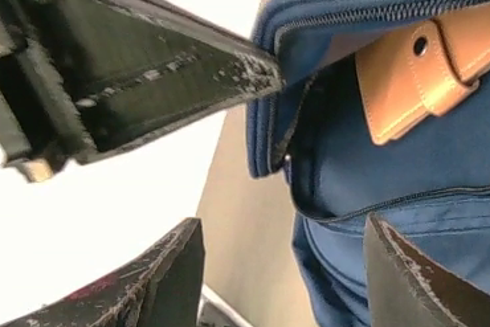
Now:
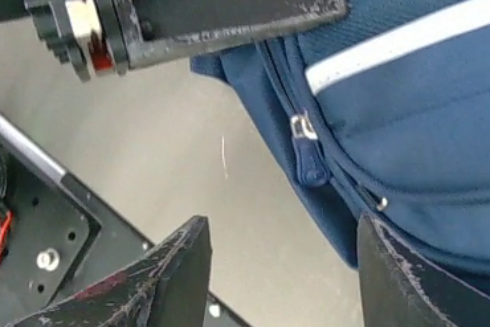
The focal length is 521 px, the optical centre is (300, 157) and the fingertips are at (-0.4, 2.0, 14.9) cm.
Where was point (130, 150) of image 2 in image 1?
[295, 312]
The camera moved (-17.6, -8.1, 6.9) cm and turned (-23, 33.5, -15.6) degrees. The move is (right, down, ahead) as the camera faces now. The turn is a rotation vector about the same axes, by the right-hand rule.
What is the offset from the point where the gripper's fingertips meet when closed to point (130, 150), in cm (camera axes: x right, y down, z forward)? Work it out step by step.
In image 1: (295, 312)
Lens distortion: small
Without the rotation = (295, 312) rotated by (23, -33.5, 15.6) degrees = (-67, 47)
Disparity in x = -67 − 130 = -197 px
Pixels from centre = -67 − 300 = -367 px
Depth = (focal length × move right − pixels from centre × move ahead) ÷ disparity = (521 × (-17.6) − (-367) × 6.9) ÷ (-197) = (-9169.6 − (-2532.3)) ÷ (-197) = -6637.3 ÷ (-197) = 33.7 cm
Right of the camera = (x − centre x) × depth ÷ focal length = (130 − 300) × 33.7 ÷ 521 = -11.0 cm
Down from the camera = (y − centre y) × depth ÷ focal length = (150 − 157) × 33.7 ÷ 521 = -0.5 cm
Offset = (right, down, depth) − fingertips = (-11.0, -0.5, 33.7) − (-0.4, 2.0, 14.9) = (-10.6, -2.5, 18.8) cm
If I closed now, would that point be between the fingertips? no
